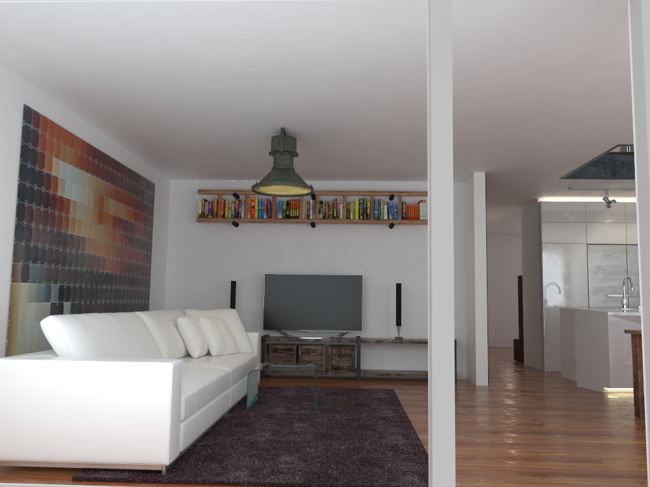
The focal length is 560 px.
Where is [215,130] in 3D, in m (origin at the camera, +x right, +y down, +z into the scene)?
(-1.02, -1.05, 5.26)

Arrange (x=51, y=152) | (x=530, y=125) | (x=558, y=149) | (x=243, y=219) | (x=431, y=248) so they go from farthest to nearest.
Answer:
1. (x=243, y=219)
2. (x=558, y=149)
3. (x=530, y=125)
4. (x=51, y=152)
5. (x=431, y=248)

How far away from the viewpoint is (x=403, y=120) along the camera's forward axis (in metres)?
4.87

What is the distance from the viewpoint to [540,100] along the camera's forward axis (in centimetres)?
434

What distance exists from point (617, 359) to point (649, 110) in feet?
15.1

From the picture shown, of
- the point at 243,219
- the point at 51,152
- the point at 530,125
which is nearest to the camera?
the point at 51,152

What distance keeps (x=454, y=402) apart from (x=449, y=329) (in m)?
0.28

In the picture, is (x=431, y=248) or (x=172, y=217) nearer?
(x=431, y=248)

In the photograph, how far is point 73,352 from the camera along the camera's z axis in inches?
127

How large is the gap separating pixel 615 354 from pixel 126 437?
523 cm

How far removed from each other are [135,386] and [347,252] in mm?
4518

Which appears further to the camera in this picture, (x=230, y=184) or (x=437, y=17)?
(x=230, y=184)

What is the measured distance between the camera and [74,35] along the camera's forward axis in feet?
11.1

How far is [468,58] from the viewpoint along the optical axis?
362 centimetres

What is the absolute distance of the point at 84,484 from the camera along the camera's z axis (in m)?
2.83

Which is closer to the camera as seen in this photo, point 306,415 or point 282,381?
point 306,415

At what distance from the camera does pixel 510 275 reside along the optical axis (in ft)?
41.5

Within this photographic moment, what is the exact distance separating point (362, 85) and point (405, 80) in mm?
313

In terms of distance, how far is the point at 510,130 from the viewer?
510 cm

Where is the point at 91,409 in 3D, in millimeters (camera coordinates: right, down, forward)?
(-1232, 878, 2964)

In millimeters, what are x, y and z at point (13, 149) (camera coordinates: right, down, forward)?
(-2190, -657, 3952)

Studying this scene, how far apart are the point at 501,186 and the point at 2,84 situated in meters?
5.90

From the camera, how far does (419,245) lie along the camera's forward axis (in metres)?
7.22
